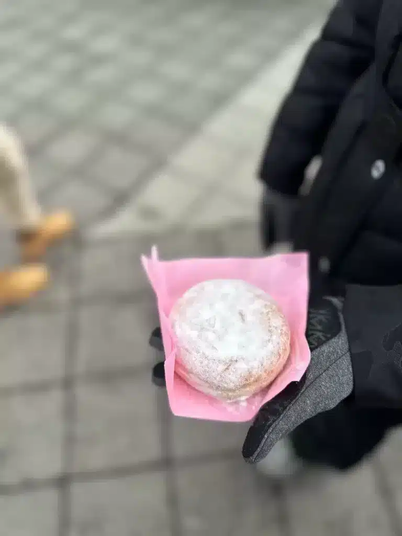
will need to grip the pink paper wrapper, how wide is it
approximately 131 mm
How far should the jaws open to grab the black glove @ column 304, row 391?
approximately 107 mm
how far apart the powdered sugar donut @ column 229, row 338 and the pink paper wrapper @ column 257, row 274
approximately 83 mm
Tell me the width of the powdered sugar donut @ column 229, row 338 in the real world.
approximately 90 mm
